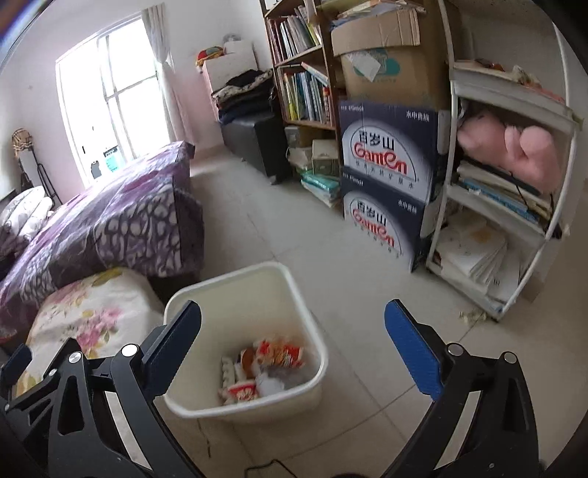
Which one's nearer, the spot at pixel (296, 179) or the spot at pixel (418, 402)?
Of the spot at pixel (296, 179) and the spot at pixel (418, 402), the lower depth value goes to the spot at pixel (418, 402).
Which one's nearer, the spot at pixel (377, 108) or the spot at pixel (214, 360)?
Of the spot at pixel (377, 108) and the spot at pixel (214, 360), the lower depth value goes to the spot at pixel (214, 360).
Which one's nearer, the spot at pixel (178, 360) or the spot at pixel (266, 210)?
Of the spot at pixel (178, 360) and the spot at pixel (266, 210), the lower depth value goes to the spot at pixel (178, 360).
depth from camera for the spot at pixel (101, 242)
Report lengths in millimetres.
The depth at the spot at pixel (101, 242) is 475 mm.
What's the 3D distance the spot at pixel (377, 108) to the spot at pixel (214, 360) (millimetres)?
The segment joining the spot at pixel (377, 108) and the spot at pixel (214, 360) has a length of 724 mm.
